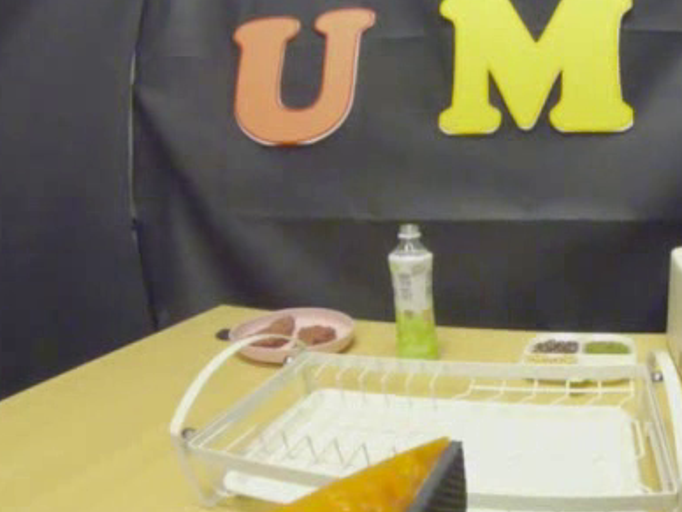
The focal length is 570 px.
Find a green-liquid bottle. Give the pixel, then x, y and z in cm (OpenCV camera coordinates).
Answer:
[413, 294], at (10.1, 6.1, 78.4)

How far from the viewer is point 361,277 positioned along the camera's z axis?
43.36 inches

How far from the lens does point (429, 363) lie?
63.2 centimetres

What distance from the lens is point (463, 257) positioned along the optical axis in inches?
39.87

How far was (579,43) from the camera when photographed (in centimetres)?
87.9

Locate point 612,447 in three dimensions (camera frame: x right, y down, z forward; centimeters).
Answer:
(23.4, 21.1, 45.7)

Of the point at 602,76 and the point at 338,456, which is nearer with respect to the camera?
the point at 338,456

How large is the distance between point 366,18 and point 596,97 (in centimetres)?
49.0

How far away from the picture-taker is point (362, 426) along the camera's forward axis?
0.576m

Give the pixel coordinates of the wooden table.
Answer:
(65, 458)

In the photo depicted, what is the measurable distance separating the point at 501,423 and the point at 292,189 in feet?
2.380

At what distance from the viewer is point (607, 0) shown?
845mm

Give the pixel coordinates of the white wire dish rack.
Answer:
(547,449)

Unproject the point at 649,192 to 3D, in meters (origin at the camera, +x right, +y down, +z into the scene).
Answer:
(0.517, -0.125, 0.850)

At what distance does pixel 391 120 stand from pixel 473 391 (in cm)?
61.5

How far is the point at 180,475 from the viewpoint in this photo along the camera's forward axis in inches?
20.03

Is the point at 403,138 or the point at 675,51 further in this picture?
the point at 403,138

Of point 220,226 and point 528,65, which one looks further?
point 220,226

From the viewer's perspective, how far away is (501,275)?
3.233 ft

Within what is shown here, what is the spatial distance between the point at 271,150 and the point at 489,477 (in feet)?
2.858

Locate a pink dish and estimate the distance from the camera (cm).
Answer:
(290,335), 93.3 cm
